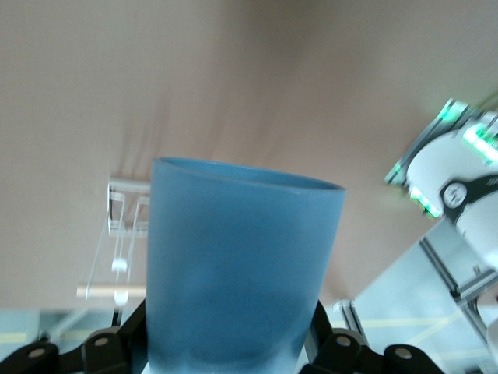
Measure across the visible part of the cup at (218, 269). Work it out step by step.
Real size ≈ 6.5 cm
Edges: (147, 264), (325, 277)
Apparent size = sqrt((325 - 147)^2 + (277 - 264)^2) = 178 px
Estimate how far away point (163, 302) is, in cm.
10.5
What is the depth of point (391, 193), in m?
0.660
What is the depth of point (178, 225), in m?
0.095
